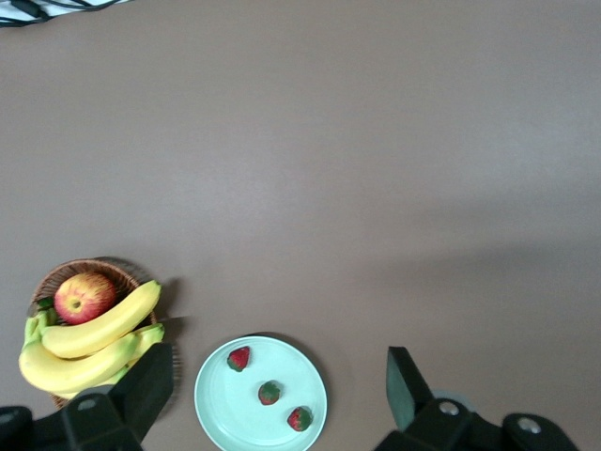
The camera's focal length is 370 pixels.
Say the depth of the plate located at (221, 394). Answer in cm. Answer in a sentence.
In camera coordinates, the plate located at (221, 394) has a depth of 56.3 cm.

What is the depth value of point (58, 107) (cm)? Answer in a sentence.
The photo places point (58, 107) at a depth of 55.7 cm.

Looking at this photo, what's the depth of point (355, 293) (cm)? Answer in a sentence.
From the lens, point (355, 293) is about 53.2 cm away.

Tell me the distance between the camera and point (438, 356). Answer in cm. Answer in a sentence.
The depth at point (438, 356) is 52.6 cm.

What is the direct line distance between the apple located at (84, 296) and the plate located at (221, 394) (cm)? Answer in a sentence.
The plate located at (221, 394) lies at a distance from the apple located at (84, 296) of about 24.7 cm.

